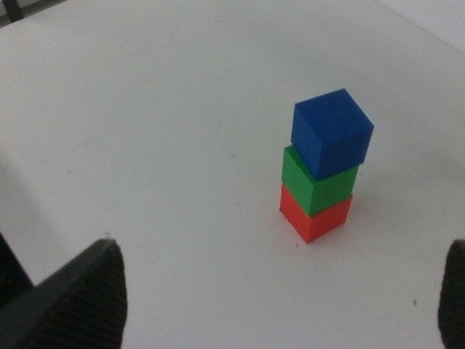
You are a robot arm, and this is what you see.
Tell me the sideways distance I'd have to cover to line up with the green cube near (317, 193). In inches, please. 1.9 inches to the right
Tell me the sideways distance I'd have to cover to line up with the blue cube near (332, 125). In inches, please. 2.2 inches to the right
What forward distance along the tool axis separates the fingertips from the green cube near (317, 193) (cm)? 32.2 centimetres
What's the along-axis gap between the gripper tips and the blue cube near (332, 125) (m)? 0.302 metres
